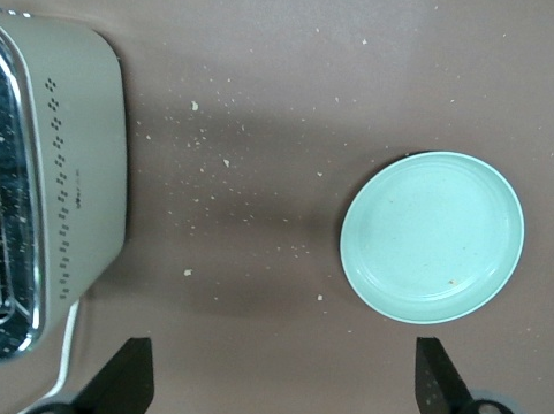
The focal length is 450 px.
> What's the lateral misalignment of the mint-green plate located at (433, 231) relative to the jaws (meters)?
0.143 meters right
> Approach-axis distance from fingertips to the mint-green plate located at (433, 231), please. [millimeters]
Approx. 330 millimeters
